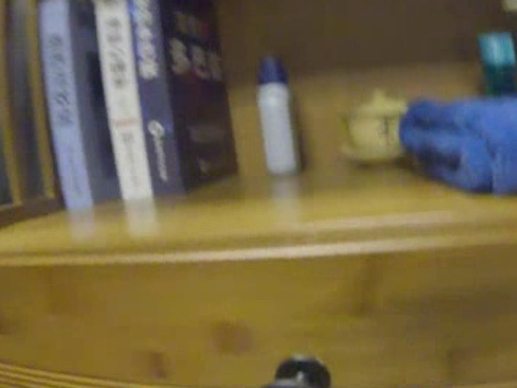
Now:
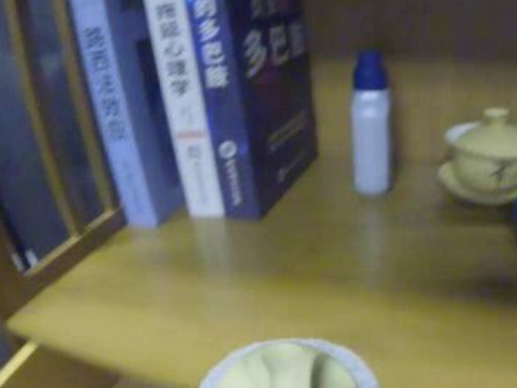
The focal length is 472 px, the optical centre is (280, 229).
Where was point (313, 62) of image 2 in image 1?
[228, 89]
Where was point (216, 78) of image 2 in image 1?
[149, 71]
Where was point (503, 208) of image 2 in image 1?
[396, 157]
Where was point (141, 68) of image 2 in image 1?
[90, 70]
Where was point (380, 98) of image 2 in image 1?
[282, 90]
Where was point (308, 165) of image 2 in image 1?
[228, 174]
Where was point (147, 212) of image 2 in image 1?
[84, 192]
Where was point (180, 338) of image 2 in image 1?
[113, 234]
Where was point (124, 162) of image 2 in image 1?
[68, 145]
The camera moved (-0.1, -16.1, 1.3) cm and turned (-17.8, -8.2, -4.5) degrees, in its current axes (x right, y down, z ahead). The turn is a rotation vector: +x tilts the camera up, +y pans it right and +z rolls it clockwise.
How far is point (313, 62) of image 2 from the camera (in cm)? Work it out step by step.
Match in image 1: (228, 89)
Lens distortion: too large to triangulate
Depth by eye ≈ 44.3 cm
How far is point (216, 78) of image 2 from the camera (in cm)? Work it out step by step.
Match in image 1: (149, 71)
Lens distortion: too large to triangulate
Depth by eye ≈ 32.4 cm
